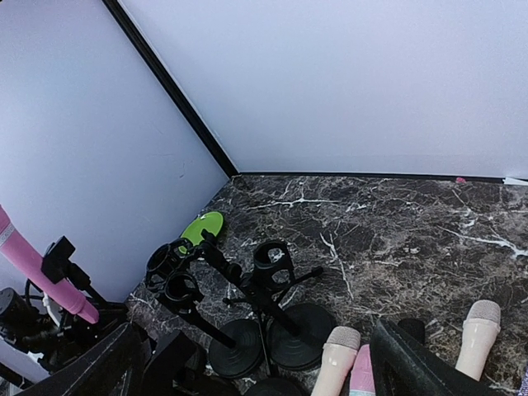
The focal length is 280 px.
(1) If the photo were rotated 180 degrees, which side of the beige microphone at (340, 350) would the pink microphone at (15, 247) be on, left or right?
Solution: right
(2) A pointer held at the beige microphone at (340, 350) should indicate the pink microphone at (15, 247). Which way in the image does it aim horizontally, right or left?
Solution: left
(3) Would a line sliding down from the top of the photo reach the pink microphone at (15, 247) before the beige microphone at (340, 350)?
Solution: yes
